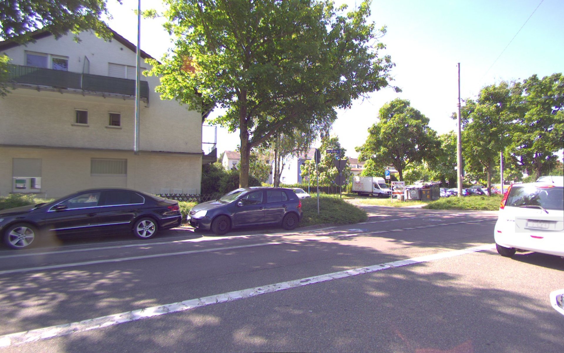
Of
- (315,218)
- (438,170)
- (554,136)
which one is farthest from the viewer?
(438,170)

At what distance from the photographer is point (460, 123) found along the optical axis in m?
24.9

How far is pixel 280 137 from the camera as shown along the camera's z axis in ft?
62.1

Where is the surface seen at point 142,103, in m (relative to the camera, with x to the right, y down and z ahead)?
(-8.33, -4.24, 16.97)

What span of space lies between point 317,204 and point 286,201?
3.46m

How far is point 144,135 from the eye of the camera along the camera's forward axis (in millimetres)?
17190

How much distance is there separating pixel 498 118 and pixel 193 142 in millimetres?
23154

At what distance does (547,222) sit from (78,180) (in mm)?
19397

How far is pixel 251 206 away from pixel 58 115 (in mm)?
13200

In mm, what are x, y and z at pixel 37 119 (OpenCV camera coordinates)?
(-13015, -2968, 15259)

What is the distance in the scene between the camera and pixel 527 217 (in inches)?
213

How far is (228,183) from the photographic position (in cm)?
1638

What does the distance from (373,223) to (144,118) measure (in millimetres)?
14138

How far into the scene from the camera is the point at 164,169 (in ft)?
57.8

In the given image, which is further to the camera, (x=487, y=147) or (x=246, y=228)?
(x=487, y=147)

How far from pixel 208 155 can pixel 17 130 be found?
987cm

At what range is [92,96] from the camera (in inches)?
620

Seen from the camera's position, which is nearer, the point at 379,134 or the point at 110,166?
the point at 110,166

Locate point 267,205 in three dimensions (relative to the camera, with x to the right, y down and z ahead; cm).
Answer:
(-58, 90, 1006)

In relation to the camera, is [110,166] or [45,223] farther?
[110,166]

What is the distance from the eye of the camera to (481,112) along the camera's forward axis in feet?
76.2

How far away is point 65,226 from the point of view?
742cm

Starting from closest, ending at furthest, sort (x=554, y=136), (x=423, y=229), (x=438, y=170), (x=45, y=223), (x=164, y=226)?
(x=45, y=223) < (x=164, y=226) < (x=423, y=229) < (x=554, y=136) < (x=438, y=170)
